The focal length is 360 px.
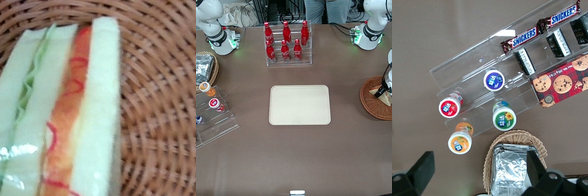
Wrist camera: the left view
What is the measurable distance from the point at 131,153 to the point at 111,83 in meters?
0.059

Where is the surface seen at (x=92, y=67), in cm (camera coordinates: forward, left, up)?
(15.2, 0.3, 1.2)

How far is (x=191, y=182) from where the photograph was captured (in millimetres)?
191

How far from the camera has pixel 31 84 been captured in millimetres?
153

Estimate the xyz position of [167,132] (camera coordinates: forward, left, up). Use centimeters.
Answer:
(19.2, -3.6, -1.8)

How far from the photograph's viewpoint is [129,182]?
0.637 ft

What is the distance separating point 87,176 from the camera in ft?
0.398

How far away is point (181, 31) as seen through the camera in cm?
18.9

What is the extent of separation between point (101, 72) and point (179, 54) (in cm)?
5.7

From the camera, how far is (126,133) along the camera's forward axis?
0.193m

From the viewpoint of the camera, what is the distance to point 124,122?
19.2cm

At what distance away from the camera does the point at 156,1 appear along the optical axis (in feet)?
0.616

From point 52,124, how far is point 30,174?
2.2 cm

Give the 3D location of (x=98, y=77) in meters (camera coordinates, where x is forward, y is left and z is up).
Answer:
(0.149, 0.000, 0.008)

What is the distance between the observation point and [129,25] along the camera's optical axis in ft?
0.621

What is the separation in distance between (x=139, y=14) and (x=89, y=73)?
5.5 cm

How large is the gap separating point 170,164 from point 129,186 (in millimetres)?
25

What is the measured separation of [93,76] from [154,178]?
7.5cm
